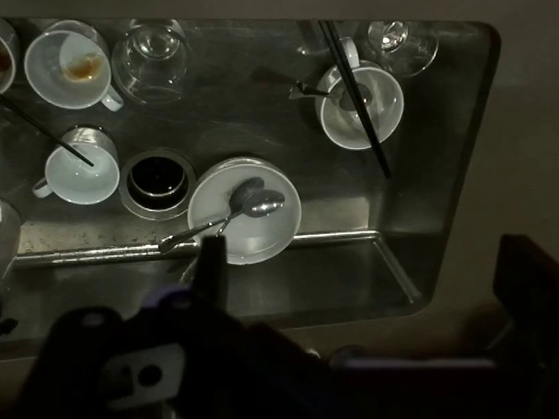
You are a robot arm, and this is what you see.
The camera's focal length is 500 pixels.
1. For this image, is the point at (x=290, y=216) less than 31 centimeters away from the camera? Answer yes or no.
No
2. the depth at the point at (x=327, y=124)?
Its depth is about 63.3 centimeters.
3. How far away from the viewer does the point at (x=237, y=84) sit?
Close to 66.9 centimeters.
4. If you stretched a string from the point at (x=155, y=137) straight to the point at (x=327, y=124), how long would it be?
Roughly 24.3 centimeters in a straight line.
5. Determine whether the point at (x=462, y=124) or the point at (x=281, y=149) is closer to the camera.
Closer: the point at (x=462, y=124)
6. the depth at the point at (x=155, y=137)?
It's 69.7 centimeters away.
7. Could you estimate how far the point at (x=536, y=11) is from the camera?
About 49.4 centimeters from the camera.
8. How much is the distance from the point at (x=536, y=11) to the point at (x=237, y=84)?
35.6 centimeters or so.
